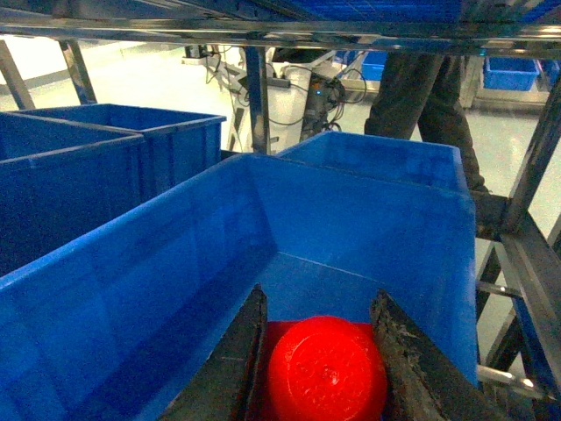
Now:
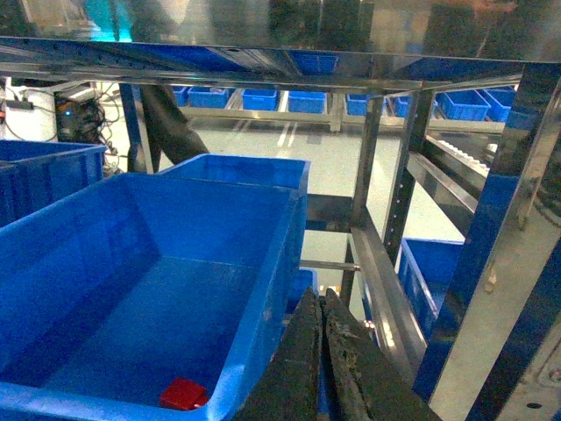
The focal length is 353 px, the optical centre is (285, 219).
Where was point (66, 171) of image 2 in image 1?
[187, 144]
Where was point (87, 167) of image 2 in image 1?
[207, 139]
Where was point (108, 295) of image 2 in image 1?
[219, 293]
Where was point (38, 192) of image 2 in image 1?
[161, 167]
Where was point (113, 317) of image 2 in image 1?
[223, 325]
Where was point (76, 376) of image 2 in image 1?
hidden
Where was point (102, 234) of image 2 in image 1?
[219, 224]
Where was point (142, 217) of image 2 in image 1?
[261, 206]
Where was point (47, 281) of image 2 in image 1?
[159, 278]
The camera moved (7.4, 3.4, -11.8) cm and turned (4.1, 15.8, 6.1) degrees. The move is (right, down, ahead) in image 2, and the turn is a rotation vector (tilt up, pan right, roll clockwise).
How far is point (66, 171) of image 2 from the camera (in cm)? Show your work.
Same point in image 1: (187, 144)
Lens distortion: small
Corrected for the turn = (187, 144) rotated by (-4.1, -15.8, -6.1) degrees = (65, 180)
Shift in y = 180 − 171 = 9 px, too small to triangulate
Depth ≈ 94.4 cm
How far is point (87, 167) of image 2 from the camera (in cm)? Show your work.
Same point in image 1: (207, 139)
Lens distortion: small
Corrected for the turn = (207, 139) rotated by (-4.1, -15.8, -6.1) degrees = (89, 173)
Shift in y = 173 − 167 = 6 px, too small to triangulate
Depth ≈ 103.1 cm
